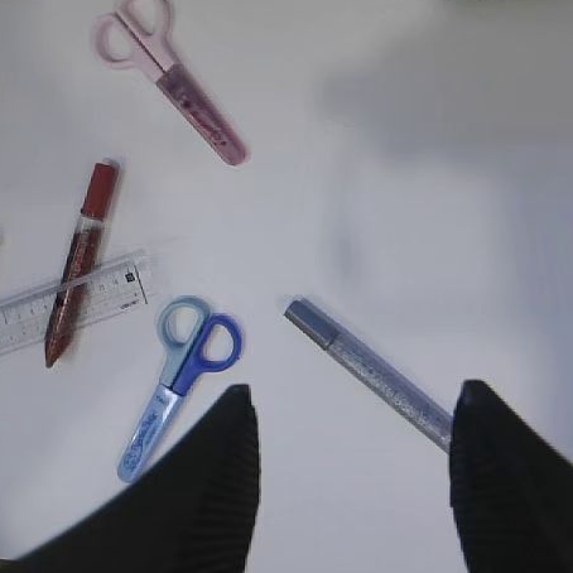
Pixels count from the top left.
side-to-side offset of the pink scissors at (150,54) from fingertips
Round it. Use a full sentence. Compared with the fingertips, the pink scissors at (150,54) sits off to the side by 11 centimeters to the left.
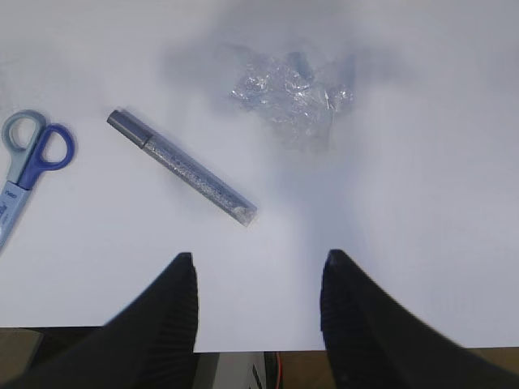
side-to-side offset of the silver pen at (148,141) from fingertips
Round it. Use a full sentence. Compared with the fingertips, the silver pen at (148,141) sits off to the side by 8 centimeters to the left.
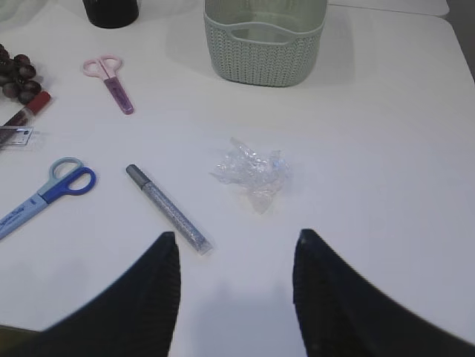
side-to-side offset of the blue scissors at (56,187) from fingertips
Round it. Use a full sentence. Compared with the fingertips, the blue scissors at (56,187) sits off to the side by 18 centimeters to the left.
